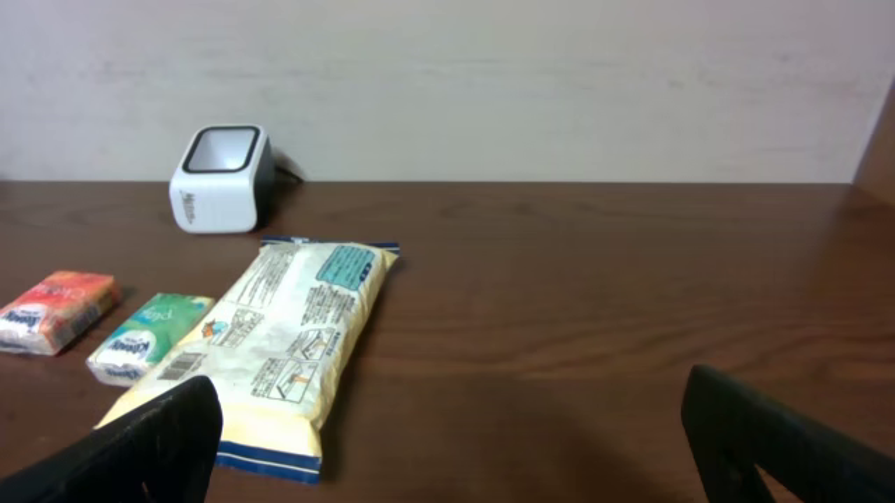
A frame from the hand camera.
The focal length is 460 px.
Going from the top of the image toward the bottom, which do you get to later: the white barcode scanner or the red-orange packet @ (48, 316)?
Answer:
the red-orange packet
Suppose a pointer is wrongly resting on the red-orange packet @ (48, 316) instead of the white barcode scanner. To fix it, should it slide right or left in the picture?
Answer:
right
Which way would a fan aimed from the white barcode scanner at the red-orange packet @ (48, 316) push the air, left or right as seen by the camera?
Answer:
left
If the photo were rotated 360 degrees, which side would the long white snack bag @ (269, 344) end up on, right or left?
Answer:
left
